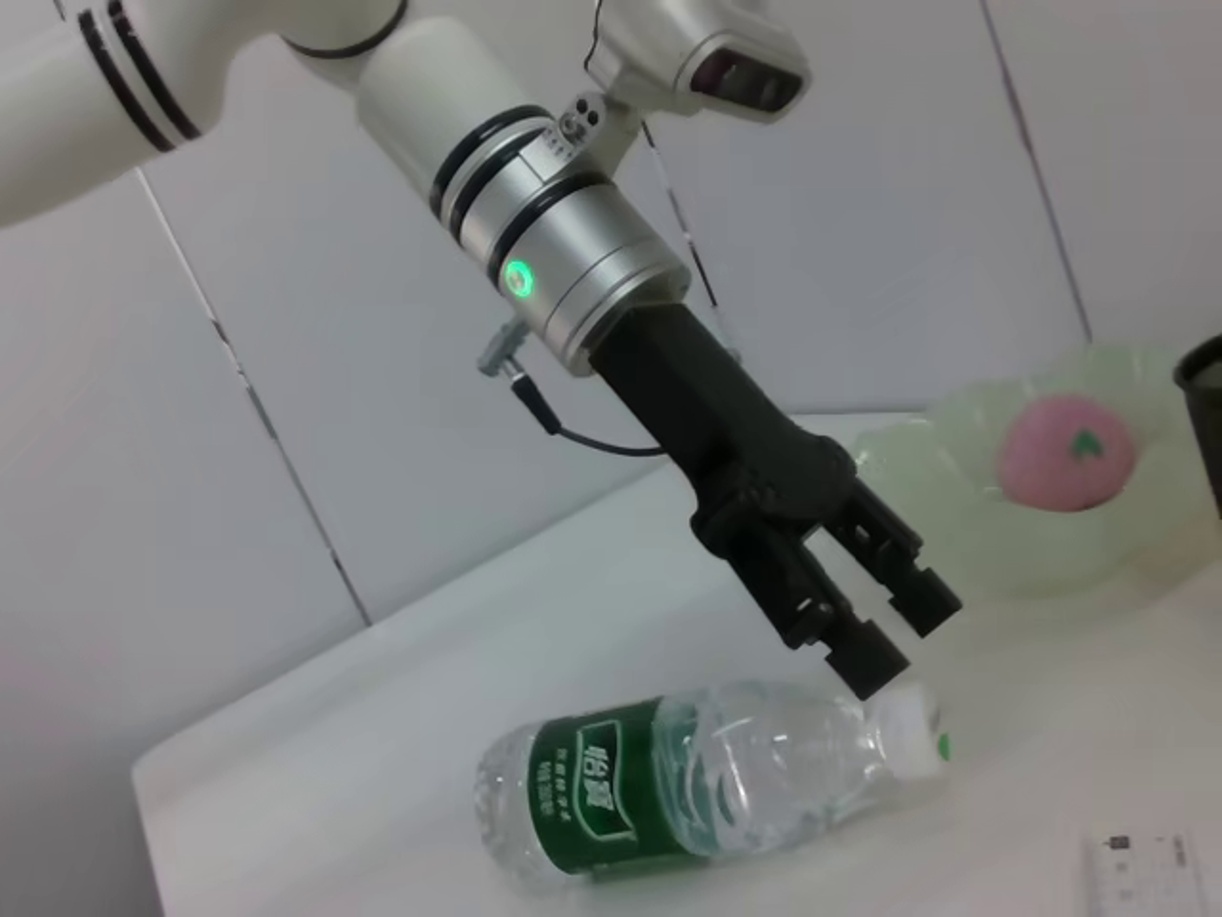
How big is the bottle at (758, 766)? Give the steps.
Real size ≈ 17.8 cm
Endpoints: (480, 822), (935, 731)
Size in pixels = sqrt((935 - 480)^2 + (822 - 731)^2) = 464 px
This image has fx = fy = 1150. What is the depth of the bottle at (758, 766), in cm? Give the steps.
Distance from the camera = focal length * real size / size in pixels = 1150 * 17.8 / 464 = 44.1 cm
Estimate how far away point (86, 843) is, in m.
0.866
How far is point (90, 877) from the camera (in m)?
0.869
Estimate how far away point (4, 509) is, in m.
0.834
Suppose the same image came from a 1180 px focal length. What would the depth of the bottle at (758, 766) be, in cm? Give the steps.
Distance from the camera = focal length * real size / size in pixels = 1180 * 17.8 / 464 = 45.3 cm
